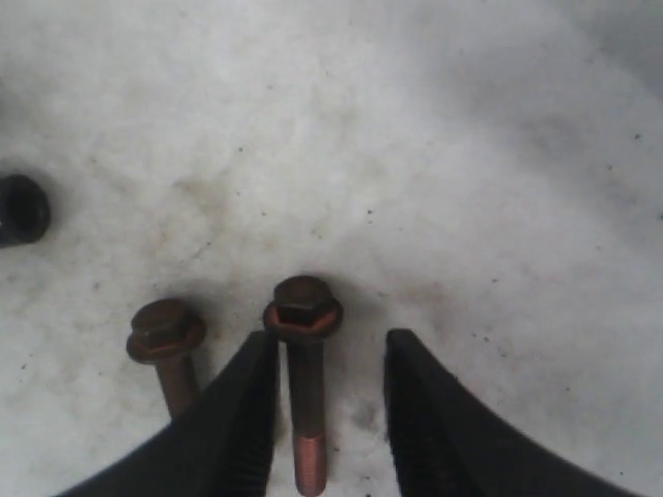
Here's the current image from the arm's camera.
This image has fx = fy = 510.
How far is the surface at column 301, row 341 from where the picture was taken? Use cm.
12.8
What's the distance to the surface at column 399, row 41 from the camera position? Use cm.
11.5
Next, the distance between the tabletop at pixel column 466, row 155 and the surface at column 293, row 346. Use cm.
6.6
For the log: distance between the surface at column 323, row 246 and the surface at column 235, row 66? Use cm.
5.0
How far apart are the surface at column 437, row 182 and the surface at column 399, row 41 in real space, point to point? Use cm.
3.5
